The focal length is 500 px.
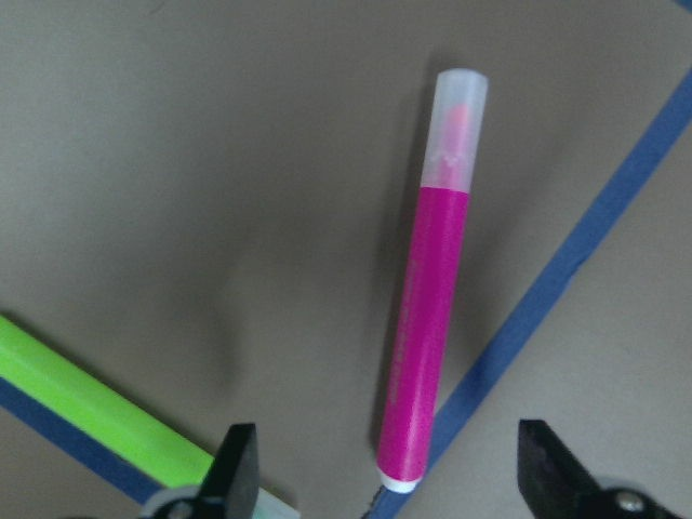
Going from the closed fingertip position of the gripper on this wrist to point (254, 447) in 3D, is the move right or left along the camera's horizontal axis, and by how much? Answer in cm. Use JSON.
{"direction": "left", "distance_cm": 3.8}

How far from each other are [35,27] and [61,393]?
4.79 inches

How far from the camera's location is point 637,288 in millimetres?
164

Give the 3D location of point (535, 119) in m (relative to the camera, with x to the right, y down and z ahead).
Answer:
(0.060, -0.045, 0.161)

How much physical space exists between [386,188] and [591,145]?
0.067 meters

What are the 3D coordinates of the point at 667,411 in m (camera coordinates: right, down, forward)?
(0.106, 0.051, 0.167)

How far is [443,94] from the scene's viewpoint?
15.6cm

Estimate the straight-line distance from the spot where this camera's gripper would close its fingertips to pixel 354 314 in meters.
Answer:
0.041

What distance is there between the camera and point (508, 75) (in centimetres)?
16.0

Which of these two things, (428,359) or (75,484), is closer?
(428,359)

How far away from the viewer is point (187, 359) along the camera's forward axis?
172mm

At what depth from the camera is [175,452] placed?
0.167 meters

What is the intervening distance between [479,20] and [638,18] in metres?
0.050

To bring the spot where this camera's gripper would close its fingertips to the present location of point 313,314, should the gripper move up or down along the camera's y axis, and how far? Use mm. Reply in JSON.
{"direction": "up", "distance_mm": 39}

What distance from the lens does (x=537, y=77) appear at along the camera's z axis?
0.160 meters

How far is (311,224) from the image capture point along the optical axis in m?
0.166

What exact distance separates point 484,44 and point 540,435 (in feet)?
0.389

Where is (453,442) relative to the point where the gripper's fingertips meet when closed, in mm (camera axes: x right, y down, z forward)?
(24, 4, 10)

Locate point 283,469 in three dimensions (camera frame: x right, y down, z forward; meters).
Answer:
(-0.022, 0.072, 0.173)

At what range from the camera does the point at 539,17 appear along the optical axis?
15.8 cm

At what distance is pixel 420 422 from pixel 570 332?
0.058 meters

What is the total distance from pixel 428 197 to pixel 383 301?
38mm

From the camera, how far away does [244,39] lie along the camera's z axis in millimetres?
162
